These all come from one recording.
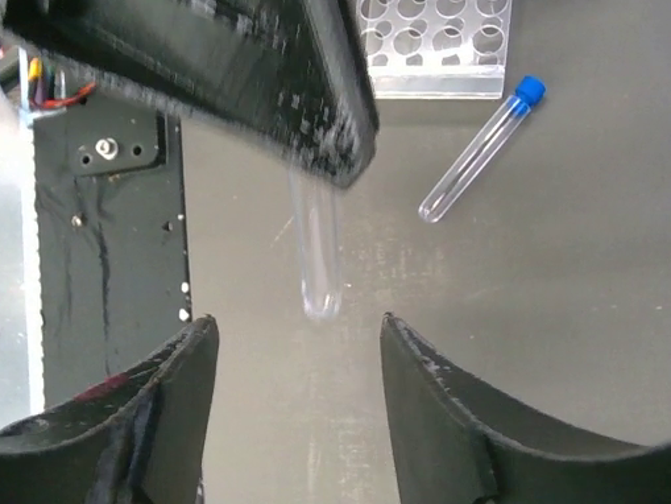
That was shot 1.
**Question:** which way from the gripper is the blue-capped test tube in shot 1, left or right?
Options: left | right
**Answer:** right

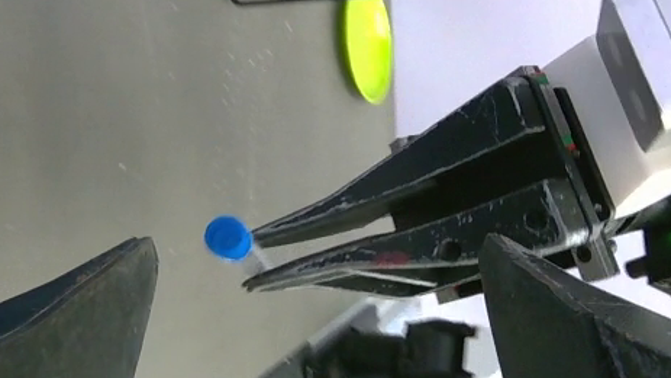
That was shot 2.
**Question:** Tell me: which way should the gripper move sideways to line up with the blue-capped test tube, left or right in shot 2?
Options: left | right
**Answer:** left

